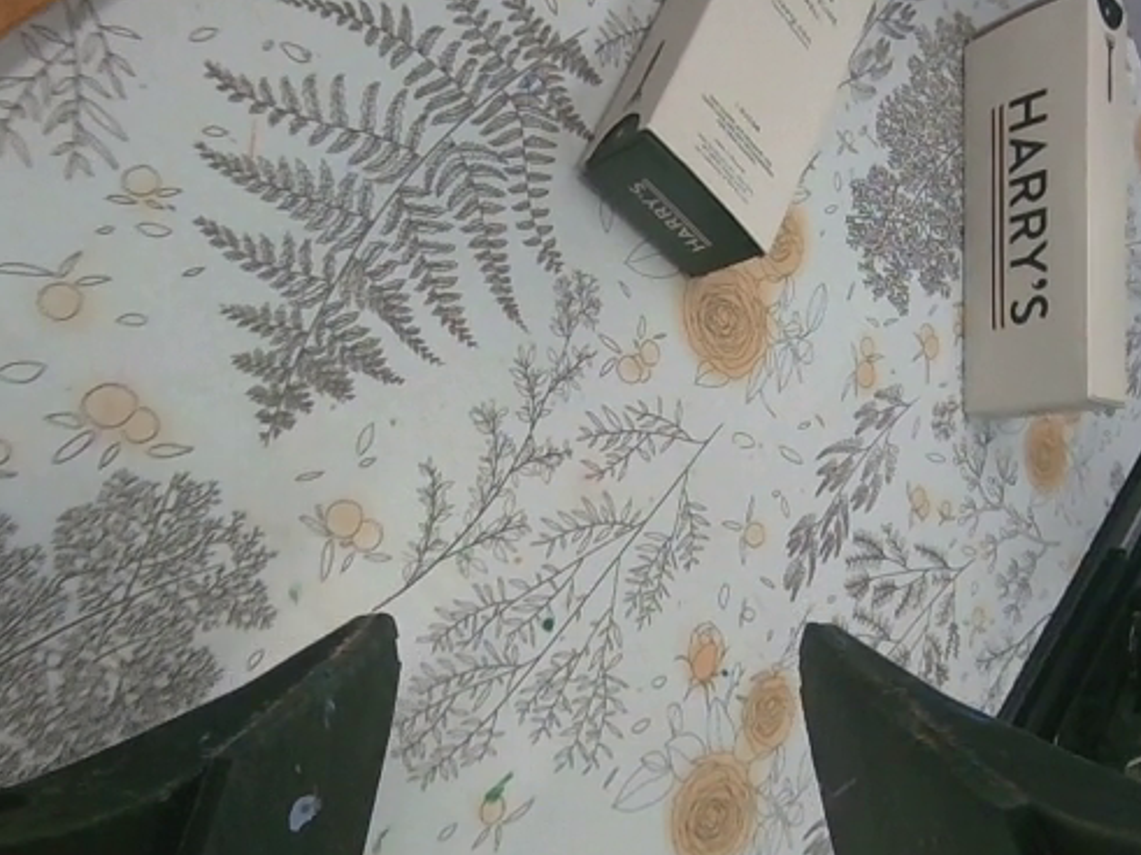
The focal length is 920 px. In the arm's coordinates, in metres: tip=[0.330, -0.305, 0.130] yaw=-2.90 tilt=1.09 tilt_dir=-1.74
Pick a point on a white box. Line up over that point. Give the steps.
White box: pixel (1049, 68)
Going straight down, the gripper lands at: (344, 621)
Error right in the image ≈ 0.268 m
Error up in the image ≈ 0.222 m
Image right, in the arm's axes = (cos(yaw), sin(yaw)) = (cos(-2.90), sin(-2.90)) = (-0.971, -0.239)
Image up, in the arm's axes = (-sin(yaw), cos(yaw)) = (0.239, -0.971)
Move = error right · image right + error up · image up = 0.268 · (-0.971, -0.239) + 0.222 · (0.239, -0.971) = (-0.207, -0.280) m
New position = tip + move = (0.330, -0.305) + (-0.207, -0.280) = (0.123, -0.585) m
Distance to move = √((-0.207)² + (-0.280)²) = 0.348 m
Lined up already (within 0.02 m)? 0.348 ≥ 0.02, so no
